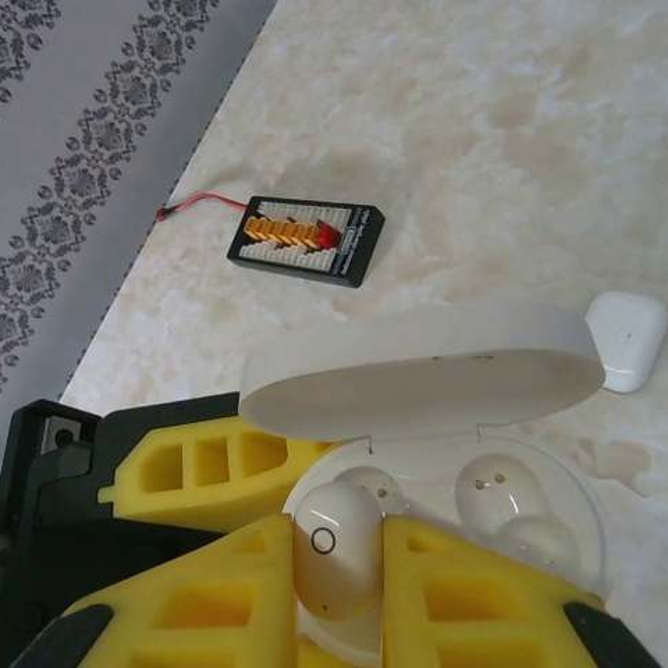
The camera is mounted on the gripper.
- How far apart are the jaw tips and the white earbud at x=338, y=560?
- 1.0 centimetres
